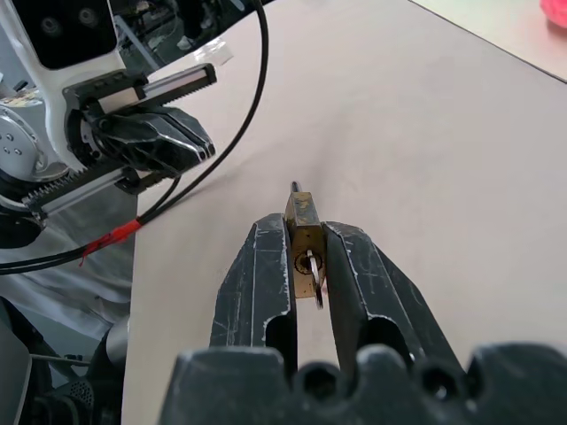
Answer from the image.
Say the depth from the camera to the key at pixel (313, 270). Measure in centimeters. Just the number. 9
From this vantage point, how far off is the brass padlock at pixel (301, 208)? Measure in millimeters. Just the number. 104
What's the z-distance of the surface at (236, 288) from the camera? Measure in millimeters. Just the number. 67
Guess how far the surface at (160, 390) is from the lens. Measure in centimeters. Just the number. 24
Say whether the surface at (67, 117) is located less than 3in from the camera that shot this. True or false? false
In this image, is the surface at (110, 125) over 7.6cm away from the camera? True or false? true
